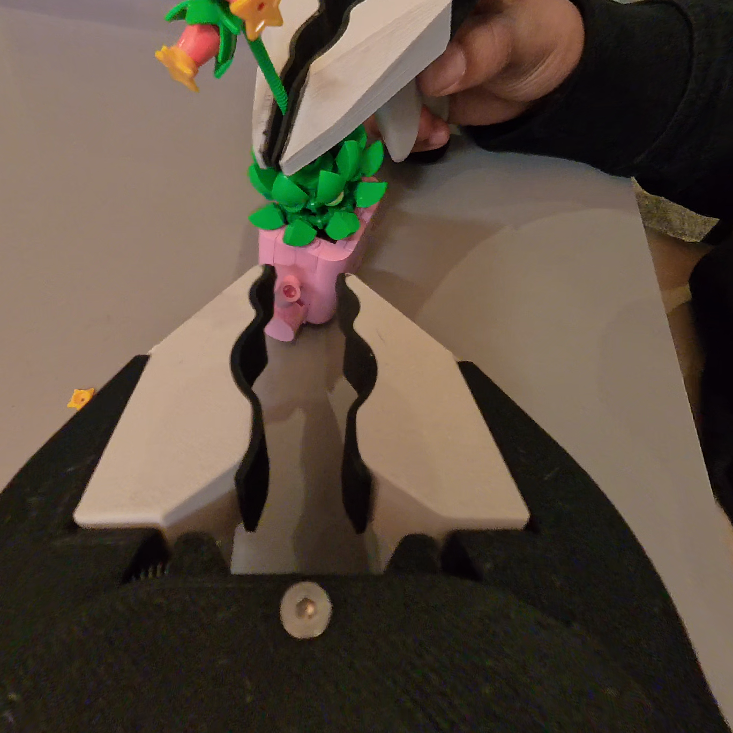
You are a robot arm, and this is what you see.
Question: Are the camera and pixel (184, 294) separated by more than 9 cm?
Answer: Yes.

Question: What depth does the camera see pixel (601, 421) at? Give it in cm.
Answer: Approximately 20.3 cm.

Question: What's the depth to pixel (184, 399)? Give it in cm.
Answer: Approximately 8.1 cm.

Question: What's the distance to pixel (202, 175) from the camera position? Give it in cm.
Answer: Approximately 20.9 cm.

